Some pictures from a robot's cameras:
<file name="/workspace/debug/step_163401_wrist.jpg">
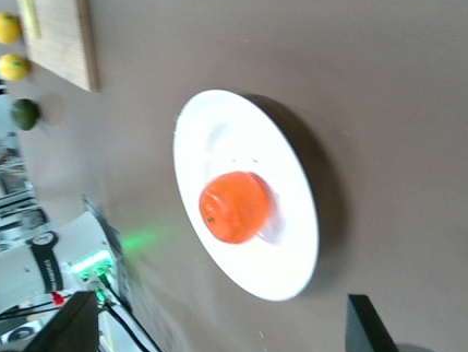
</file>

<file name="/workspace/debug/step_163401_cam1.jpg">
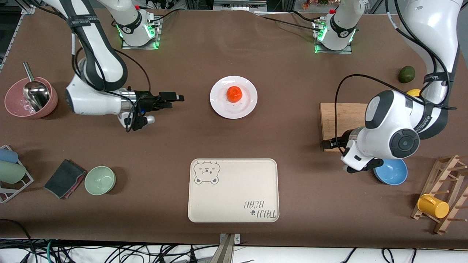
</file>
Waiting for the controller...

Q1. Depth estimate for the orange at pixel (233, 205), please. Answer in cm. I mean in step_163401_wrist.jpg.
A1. Somewhere near 39.3 centimetres.

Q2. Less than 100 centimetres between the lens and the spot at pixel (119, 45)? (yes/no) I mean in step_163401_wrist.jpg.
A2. Yes

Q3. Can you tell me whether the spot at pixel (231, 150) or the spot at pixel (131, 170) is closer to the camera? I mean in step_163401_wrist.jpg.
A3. Pretty sure it's the spot at pixel (231, 150).

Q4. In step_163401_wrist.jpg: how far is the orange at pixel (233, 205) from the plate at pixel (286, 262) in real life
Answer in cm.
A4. About 7.5 centimetres, straight-line.

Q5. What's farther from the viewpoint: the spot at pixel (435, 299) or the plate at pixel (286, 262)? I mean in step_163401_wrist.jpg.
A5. The plate at pixel (286, 262) sits farther back.

